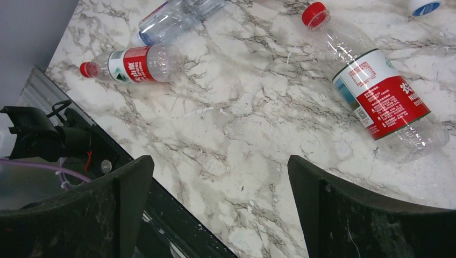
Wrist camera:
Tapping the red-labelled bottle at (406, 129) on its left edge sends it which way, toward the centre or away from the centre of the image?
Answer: Away from the centre
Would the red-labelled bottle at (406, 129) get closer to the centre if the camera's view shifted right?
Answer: Yes
